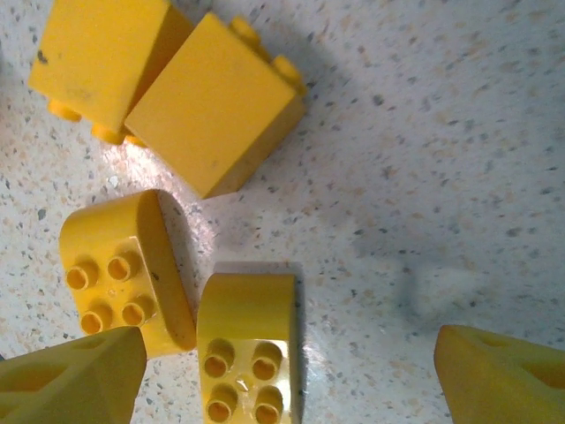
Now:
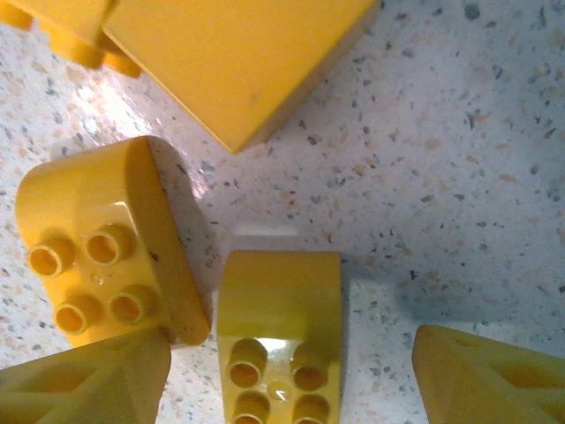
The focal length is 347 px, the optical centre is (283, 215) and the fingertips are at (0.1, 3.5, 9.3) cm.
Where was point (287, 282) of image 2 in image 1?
[252, 296]
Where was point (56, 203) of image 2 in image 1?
[87, 237]
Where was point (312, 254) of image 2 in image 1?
[273, 276]
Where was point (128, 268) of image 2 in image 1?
[135, 284]
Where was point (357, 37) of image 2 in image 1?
[298, 118]
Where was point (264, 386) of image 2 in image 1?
[231, 378]
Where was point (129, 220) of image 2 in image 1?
[138, 249]
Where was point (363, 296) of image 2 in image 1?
[316, 311]
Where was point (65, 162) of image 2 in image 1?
[94, 208]
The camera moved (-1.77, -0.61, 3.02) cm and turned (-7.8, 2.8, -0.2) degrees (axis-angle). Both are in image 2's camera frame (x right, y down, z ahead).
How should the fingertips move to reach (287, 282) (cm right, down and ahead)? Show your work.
In image 1: (252, 296)
Lens distortion: small
Corrected for the turn = (252, 296) rotated by (7.8, -2.8, 0.2) degrees = (235, 248)
Disparity in x = 235 - 287 = -52 px
Pixels from centre = 235 - 283 = -48 px
Depth = (focal length × move right - pixels from centre × move ahead) / disparity = (347 × (-1.77) - (-48) × 3.02) / (-52) = (-614.19 - (-144.96)) / (-52) = -469.23 / (-52) = 9.0 cm
Right of the camera = (x - centre x) × depth / focal length = (287 - 283) × 9.0 / 347 = 0.1 cm
Down from the camera = (y - centre y) × depth / focal length = (282 - 215) × 9.0 / 347 = 1.7 cm
Offset = (right, down, depth) - fingertips = (0.1, 1.7, 9.0) - (0.1, 3.5, 9.3) = (0.0, -1.8, -0.3) cm
Between the fingers? maybe
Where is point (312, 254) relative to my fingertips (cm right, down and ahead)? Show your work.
In image 1: (273, 276)
Lens distortion: small
Corrected for the turn = (273, 276) rotated by (7.8, -2.8, 0.2) degrees = (256, 228)
Disparity in x = 256 - 312 = -56 px
Pixels from centre = 256 - 283 = -27 px
Depth = (focal length × move right - pixels from centre × move ahead) / disparity = (347 × (-1.77) - (-27) × 3.02) / (-56) = (-614.19 - (-81.54)) / (-56) = -532.65 / (-56) = 9.5 cm
Right of the camera = (x - centre x) × depth / focal length = (312 - 283) × 9.5 / 347 = 0.8 cm
Down from the camera = (y - centre y) × depth / focal length = (254 - 215) × 9.5 / 347 = 1.1 cm
Offset = (right, down, depth) - fingertips = (0.8, 1.1, 9.5) - (0.1, 3.5, 9.3) = (0.7, -2.4, 0.2) cm
Between the fingers? no
